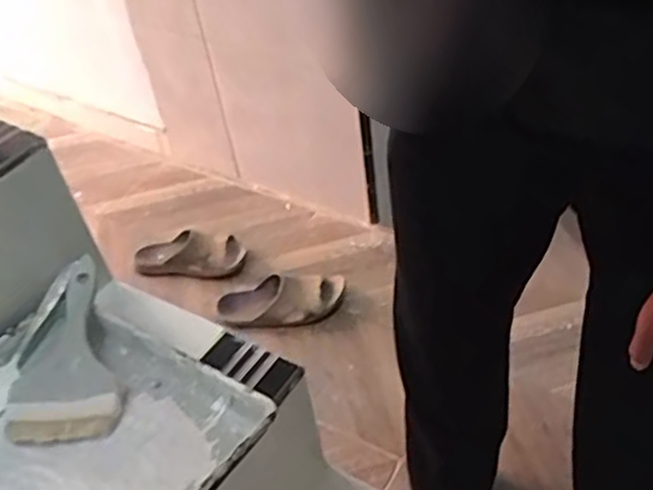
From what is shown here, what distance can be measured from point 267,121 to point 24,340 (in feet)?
3.689

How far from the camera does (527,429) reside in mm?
1351

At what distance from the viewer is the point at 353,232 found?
179.9cm

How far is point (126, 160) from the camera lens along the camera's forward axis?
2.097 m

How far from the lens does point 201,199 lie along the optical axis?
6.330 ft

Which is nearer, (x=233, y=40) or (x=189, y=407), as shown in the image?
(x=189, y=407)

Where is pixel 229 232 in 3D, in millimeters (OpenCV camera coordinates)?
(-240, -31, 1802)

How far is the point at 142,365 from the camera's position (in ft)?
2.311

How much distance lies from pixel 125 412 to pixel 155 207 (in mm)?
1348

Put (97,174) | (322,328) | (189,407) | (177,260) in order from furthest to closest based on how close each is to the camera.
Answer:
(97,174) > (177,260) > (322,328) > (189,407)

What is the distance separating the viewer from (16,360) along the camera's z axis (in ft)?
2.329

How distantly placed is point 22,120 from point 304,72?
3.963 ft

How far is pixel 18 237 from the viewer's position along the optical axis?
72.7 cm

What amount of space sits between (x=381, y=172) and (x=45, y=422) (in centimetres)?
108.5

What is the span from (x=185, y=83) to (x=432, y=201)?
1.290m

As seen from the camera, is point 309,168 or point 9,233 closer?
point 9,233

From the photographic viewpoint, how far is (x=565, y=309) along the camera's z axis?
58.32 inches

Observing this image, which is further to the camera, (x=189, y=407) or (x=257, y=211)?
(x=257, y=211)

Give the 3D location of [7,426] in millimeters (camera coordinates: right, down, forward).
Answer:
(-280, 160, 649)

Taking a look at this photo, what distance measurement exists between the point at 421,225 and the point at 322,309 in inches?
33.68

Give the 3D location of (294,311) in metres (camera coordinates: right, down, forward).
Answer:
(-0.068, 0.143, 1.546)

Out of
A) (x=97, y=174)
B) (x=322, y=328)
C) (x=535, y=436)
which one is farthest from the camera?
(x=97, y=174)

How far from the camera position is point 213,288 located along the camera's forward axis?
1.657 metres
